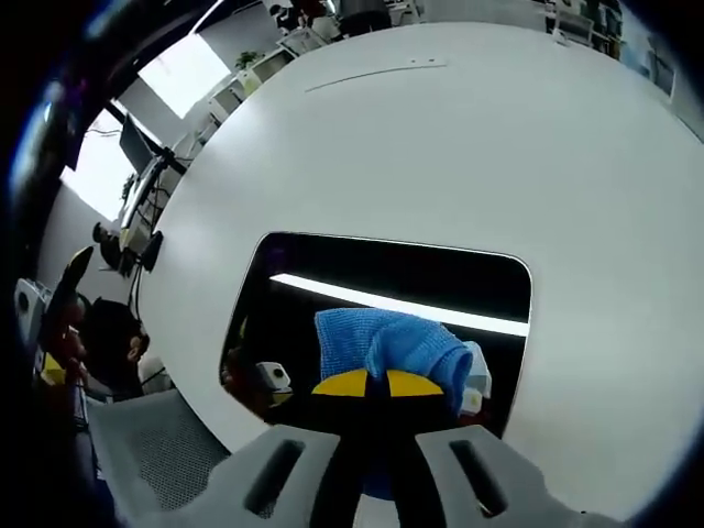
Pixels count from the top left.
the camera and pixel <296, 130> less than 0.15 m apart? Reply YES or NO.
NO
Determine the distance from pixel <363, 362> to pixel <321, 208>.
~0.142 m
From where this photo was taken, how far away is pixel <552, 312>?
~0.107 m
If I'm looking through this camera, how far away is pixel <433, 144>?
~0.189 m
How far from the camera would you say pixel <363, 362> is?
~0.114 m
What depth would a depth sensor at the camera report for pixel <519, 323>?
~0.110 m
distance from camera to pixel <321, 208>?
~0.204 m
